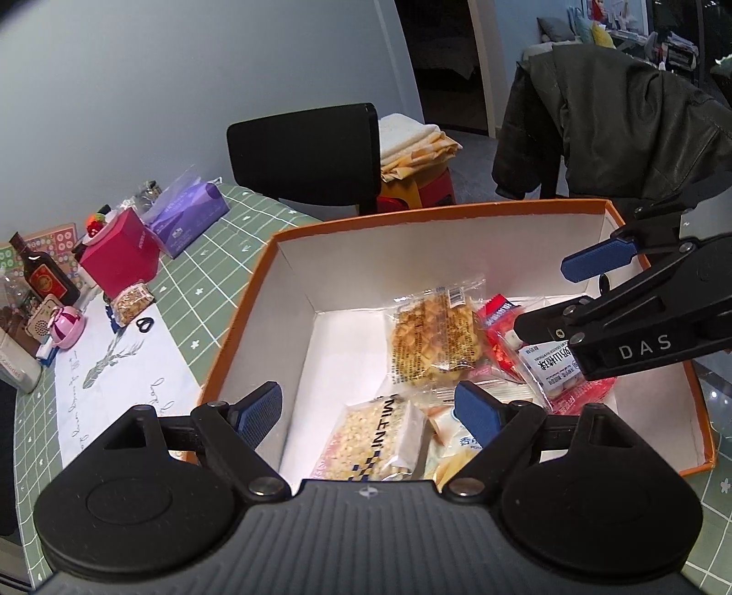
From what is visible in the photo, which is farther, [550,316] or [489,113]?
[489,113]

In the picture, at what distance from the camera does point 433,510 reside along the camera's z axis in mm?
51

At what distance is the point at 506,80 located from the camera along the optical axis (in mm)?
1701

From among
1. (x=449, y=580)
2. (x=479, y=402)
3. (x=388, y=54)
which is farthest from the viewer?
(x=388, y=54)

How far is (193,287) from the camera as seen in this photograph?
1.595ft

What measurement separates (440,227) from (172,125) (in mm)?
804

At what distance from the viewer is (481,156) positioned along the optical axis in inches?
75.92

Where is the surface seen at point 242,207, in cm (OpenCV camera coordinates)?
(-24.2, -19.3, 61.7)

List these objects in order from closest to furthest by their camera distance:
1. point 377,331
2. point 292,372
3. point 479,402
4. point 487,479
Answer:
point 487,479 → point 479,402 → point 292,372 → point 377,331

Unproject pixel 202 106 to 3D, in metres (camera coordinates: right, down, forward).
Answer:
(-0.435, -0.528, 0.715)

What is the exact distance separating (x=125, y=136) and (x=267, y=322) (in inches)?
29.41

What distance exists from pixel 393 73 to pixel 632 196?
103.3 cm

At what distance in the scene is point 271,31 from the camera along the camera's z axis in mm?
718

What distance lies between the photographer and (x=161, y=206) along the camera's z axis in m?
0.55

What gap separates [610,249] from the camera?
0.532ft

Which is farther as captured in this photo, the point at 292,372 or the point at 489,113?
the point at 489,113

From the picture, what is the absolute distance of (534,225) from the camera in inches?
9.80

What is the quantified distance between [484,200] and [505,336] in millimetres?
1543

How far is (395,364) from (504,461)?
0.20 m

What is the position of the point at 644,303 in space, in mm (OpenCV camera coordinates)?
(94, -1, 87)

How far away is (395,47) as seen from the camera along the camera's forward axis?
101.0 cm

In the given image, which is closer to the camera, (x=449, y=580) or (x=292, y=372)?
(x=449, y=580)

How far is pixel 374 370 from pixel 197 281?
34.5 cm
